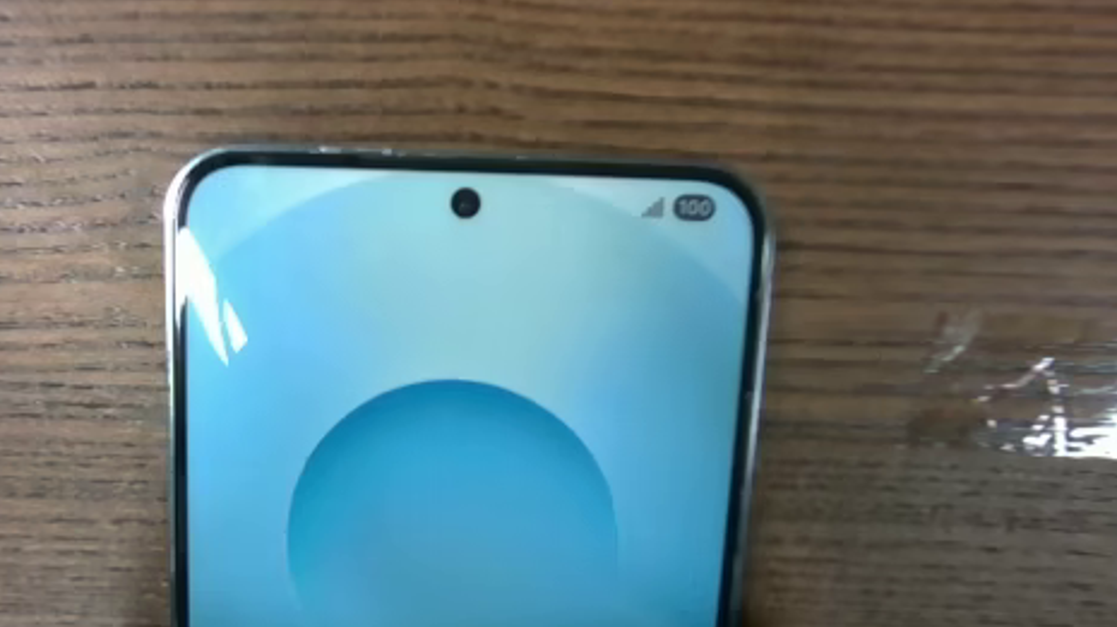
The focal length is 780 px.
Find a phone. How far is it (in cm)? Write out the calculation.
Pixel: (467, 327)
Endpoints: (174, 504), (745, 504)
Apparent span = 745 − 174 = 571 px
Real span ≈ 7.3 cm
Distance from the camera = focal length × real span ÷ apparent span = 780 × 7.3 ÷ 571 = 10.0 cm
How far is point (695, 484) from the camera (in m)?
0.097
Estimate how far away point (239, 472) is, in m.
0.098
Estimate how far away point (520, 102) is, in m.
0.095
